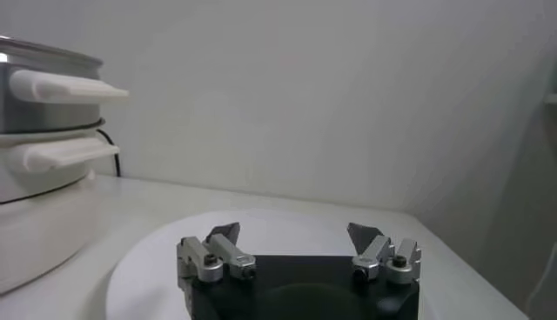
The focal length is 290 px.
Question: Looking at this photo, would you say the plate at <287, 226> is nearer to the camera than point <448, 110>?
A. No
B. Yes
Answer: B

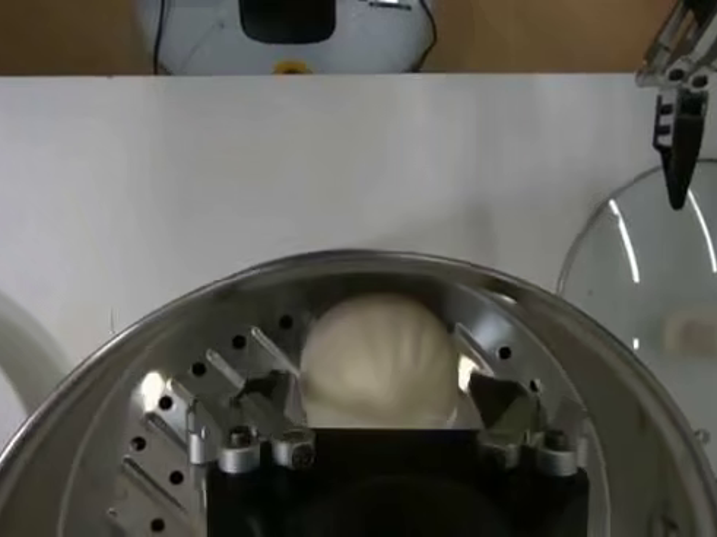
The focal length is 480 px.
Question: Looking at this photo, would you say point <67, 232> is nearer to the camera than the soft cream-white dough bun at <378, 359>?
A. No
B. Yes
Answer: A

